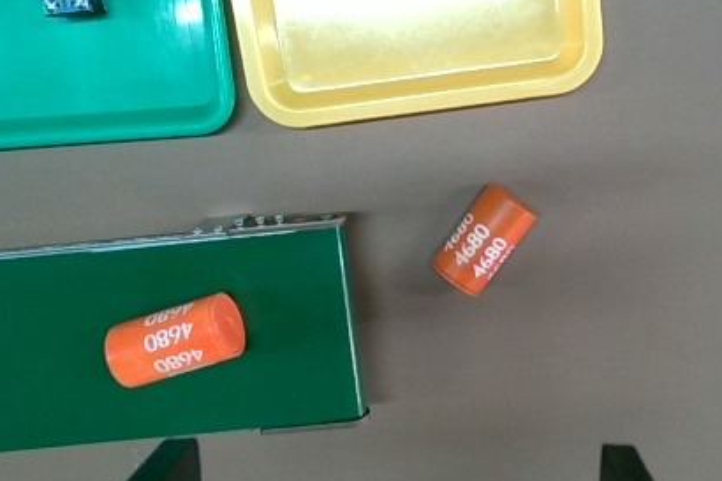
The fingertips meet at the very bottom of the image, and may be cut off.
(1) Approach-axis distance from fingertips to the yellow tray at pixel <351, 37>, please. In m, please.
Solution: 0.380 metres.
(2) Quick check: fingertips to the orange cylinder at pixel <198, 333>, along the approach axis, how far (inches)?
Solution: 12.0 inches.
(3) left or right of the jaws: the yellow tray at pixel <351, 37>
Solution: Left.
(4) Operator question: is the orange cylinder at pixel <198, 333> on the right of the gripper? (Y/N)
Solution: N.
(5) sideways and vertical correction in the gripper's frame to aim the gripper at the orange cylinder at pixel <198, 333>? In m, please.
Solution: Left: 0.163 metres and down: 0.060 metres.
